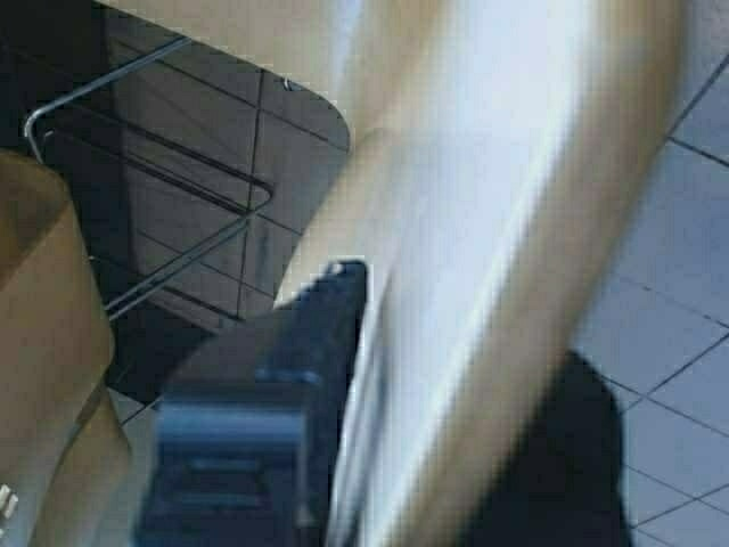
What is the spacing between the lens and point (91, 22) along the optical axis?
3.654 feet

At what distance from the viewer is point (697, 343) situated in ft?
4.044

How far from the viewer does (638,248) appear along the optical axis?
1121 mm

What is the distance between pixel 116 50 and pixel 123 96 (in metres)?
0.096

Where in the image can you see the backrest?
(501,262)

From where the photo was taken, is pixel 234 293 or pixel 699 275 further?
pixel 234 293

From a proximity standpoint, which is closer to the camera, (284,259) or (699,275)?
(699,275)

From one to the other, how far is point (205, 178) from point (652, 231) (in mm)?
766

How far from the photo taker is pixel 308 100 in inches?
43.37

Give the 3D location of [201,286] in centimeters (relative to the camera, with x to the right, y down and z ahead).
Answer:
(-42.9, 6.8, 161.3)

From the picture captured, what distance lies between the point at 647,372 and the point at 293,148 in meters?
0.749

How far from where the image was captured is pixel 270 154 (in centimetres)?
121.8

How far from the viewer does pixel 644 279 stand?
1.167 meters

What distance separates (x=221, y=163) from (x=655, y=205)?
71.7 cm

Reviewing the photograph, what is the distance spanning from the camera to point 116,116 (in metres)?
1.269

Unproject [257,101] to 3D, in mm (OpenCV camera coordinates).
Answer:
(-213, -238, 1132)

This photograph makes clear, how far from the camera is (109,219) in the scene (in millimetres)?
1525
